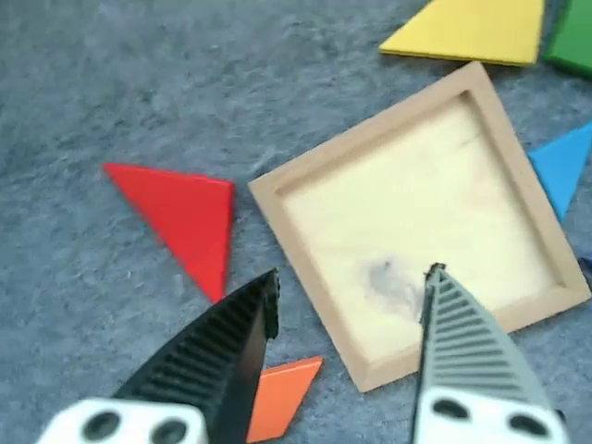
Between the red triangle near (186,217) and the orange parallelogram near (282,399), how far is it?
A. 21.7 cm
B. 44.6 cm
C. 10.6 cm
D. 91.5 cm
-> C
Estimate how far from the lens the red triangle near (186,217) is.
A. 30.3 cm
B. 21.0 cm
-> B
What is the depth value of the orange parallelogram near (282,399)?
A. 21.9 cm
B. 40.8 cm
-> A
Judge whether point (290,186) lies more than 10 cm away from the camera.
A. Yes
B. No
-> A
